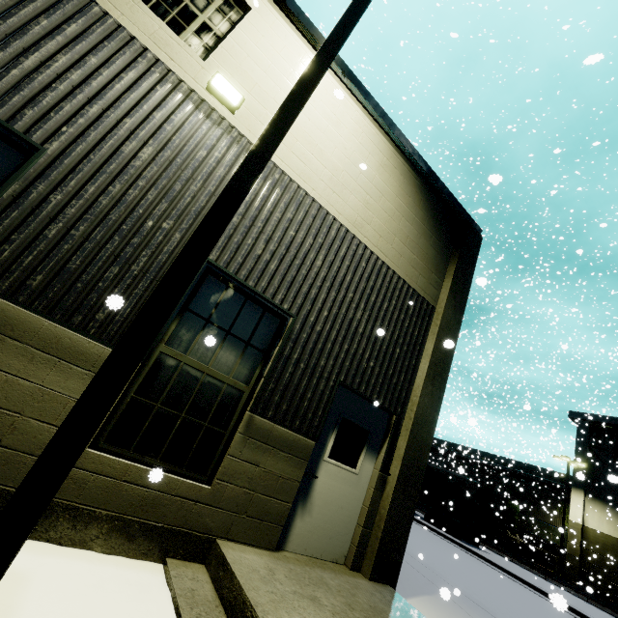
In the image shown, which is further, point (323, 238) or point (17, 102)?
point (323, 238)

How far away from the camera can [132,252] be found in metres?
3.68

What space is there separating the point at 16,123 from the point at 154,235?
1645mm

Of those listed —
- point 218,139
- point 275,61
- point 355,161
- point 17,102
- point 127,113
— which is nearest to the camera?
point 17,102

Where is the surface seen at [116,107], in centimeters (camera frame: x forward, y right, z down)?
(374, -233, -244)

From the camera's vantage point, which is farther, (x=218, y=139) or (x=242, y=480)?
(x=218, y=139)

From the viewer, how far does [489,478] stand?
39094mm

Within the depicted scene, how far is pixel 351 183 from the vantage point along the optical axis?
5746 millimetres

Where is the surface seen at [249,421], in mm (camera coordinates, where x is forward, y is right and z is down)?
(4234, -814, 1542)

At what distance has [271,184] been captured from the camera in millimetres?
4809

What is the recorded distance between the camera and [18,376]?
9.95 feet

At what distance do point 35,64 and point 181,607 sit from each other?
18.8ft

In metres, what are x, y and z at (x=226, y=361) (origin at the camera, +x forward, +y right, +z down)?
(4.30, -1.15, 0.73)

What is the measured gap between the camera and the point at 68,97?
3486 millimetres

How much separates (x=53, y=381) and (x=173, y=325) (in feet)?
4.27

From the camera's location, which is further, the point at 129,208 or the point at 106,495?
the point at 129,208

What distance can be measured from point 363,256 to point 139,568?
5262 mm

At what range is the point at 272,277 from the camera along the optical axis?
4652 mm

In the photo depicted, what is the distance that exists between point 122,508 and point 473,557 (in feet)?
68.0

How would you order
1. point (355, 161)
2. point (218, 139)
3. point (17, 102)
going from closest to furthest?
point (17, 102) < point (218, 139) < point (355, 161)

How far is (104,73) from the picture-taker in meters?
3.71

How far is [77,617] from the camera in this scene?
2383mm

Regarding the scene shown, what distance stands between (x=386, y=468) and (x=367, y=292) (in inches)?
125
